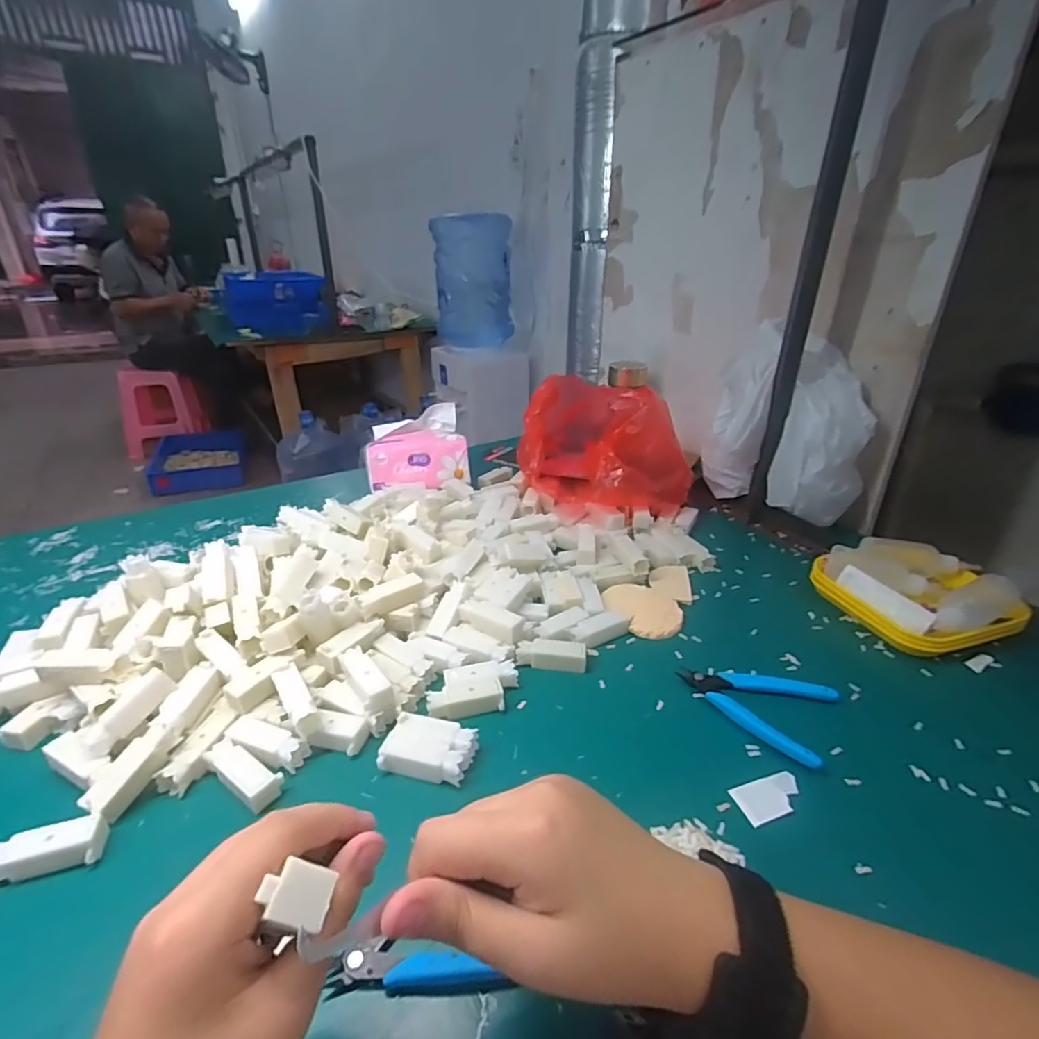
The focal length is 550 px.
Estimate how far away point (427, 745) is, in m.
0.394
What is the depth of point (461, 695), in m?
0.435
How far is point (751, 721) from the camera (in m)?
0.434
